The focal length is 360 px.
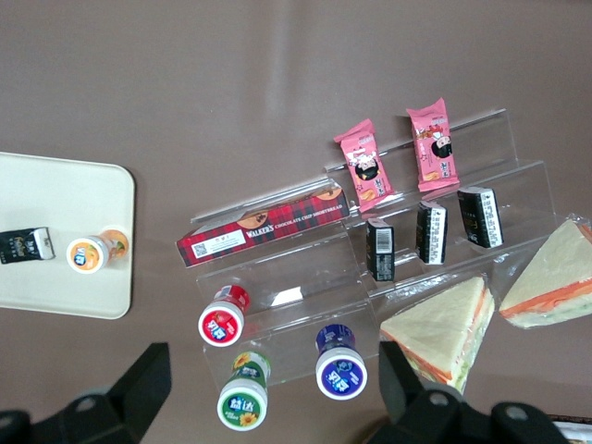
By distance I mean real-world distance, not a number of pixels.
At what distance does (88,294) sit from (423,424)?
0.665 m

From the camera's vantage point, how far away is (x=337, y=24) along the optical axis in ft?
1.784

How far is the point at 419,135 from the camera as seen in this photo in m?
0.502

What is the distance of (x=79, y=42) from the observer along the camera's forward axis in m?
0.550

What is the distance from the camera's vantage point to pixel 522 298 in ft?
1.389

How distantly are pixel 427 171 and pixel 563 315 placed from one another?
24.1 centimetres

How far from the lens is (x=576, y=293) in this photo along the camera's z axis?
37.5cm

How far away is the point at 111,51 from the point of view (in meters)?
0.552

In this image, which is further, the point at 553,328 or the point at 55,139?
the point at 553,328

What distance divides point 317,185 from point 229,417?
0.344 meters

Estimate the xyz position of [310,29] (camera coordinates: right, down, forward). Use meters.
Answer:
(0.016, -0.298, 0.545)

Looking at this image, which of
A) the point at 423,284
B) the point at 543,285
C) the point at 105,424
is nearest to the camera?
the point at 105,424

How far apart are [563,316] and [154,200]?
590 mm

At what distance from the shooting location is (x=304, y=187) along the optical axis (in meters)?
0.576

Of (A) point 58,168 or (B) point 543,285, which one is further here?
(A) point 58,168

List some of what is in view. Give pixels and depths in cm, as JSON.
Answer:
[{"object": "cream tray", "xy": [55, 199], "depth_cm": 58.7}, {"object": "sandwich", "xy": [551, 281], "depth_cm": 39.7}]

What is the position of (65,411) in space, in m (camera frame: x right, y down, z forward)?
(-0.063, 0.050, 0.094)

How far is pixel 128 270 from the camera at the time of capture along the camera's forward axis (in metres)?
0.603
